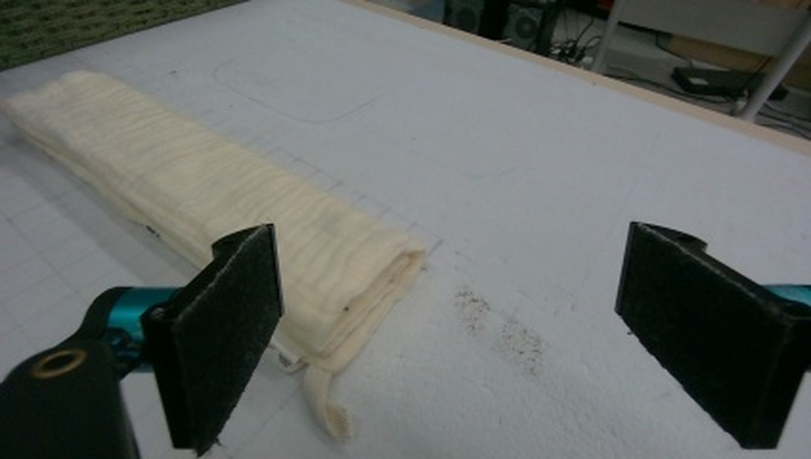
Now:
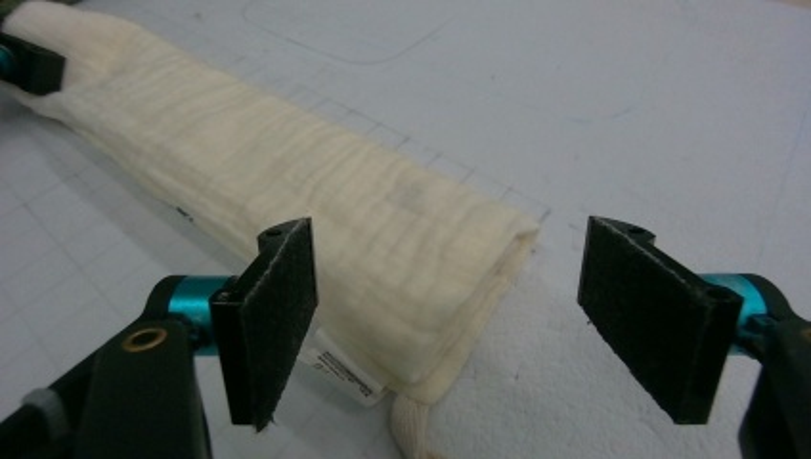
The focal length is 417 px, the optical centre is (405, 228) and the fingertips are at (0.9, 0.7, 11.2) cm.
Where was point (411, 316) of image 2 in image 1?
[319, 303]
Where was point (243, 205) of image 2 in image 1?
[204, 224]
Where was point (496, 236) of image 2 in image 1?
[387, 251]
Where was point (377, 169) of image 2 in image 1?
[309, 202]
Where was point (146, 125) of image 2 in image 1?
[131, 159]
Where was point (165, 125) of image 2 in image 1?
[146, 160]
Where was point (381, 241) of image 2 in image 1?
[305, 253]
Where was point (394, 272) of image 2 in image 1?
[311, 274]
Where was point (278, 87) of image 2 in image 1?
[239, 136]
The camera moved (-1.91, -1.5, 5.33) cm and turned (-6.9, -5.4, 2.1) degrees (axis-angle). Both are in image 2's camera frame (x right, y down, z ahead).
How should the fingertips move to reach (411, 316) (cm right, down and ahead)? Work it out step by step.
Same point in image 1: (319, 303)
Lens distortion: small
With the camera's turn undone = (319, 303) rotated by (6.9, 5.4, -2.1) degrees = (362, 254)
Shift in y = 254 − 316 = -62 px
Pixels from centre = 254 − 228 = 26 px
Depth = (focal length × move down − pixels from centre × move ahead) / shift = (417 × (-1.5) − 26 × 5.33) / (-62) = (-625.5 − 138.58) / (-62) = -764.08 / (-62) = 12.3 cm
Right of the camera = (x − centre x) × depth / focal length = (411 − 405) × 12.3 / 417 = 0.2 cm
Down from the camera = (y − centre y) × depth / focal length = (316 − 228) × 12.3 / 417 = 2.6 cm
Offset = (right, down, depth) − fingertips = (0.2, 2.6, 12.3) − (0.9, 0.7, 11.2) = (-0.7, 1.9, 1.1) cm
Is that point where the fingertips would close? no
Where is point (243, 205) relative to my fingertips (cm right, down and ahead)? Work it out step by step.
Same point in image 1: (204, 224)
Lens distortion: small
With the camera's turn undone = (204, 224) rotated by (6.9, 5.4, -2.1) degrees = (248, 181)
Shift in y = 181 − 205 = -24 px
Pixels from centre = 181 − 228 = -47 px
Depth = (focal length × move down − pixels from centre × move ahead) / shift = (417 × (-1.5) − (-47) × 5.33) / (-24) = (-625.5 − (-250.51)) / (-24) = -374.99 / (-24) = 15.6 cm
Right of the camera = (x − centre x) × depth / focal length = (243 − 405) × 15.6 / 417 = -6.1 cm
Down from the camera = (y − centre y) × depth / focal length = (205 − 228) × 15.6 / 417 = -0.9 cm
Offset = (right, down, depth) − fingertips = (-6.1, -0.9, 15.6) − (0.9, 0.7, 11.2) = (-7.0, -1.6, 4.4) cm
Is that point where the fingertips would close? no
